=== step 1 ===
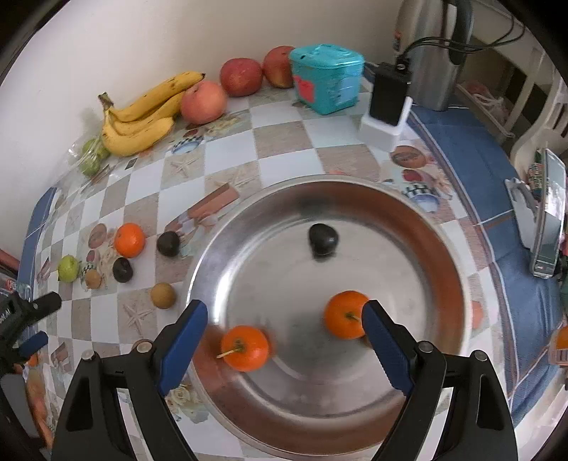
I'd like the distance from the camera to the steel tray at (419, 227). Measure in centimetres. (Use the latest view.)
About 16.1 centimetres
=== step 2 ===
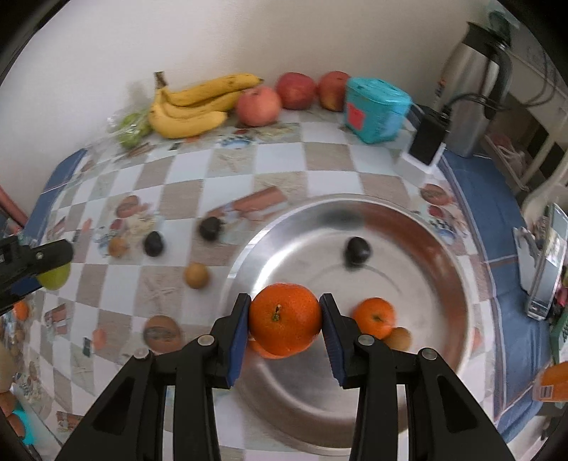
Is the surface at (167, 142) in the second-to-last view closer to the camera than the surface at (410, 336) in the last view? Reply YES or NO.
NO
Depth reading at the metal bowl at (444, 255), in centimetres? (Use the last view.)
About 17.4 centimetres
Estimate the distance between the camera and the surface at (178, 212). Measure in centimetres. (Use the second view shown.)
About 25.1 centimetres
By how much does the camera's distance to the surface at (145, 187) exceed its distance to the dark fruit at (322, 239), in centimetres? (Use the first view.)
About 7.7 centimetres
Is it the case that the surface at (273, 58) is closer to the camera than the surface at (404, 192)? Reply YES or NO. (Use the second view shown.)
NO
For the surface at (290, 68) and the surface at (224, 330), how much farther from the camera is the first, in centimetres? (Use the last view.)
About 24.8 centimetres
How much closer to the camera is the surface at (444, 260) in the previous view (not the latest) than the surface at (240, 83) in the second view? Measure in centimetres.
15.6 centimetres
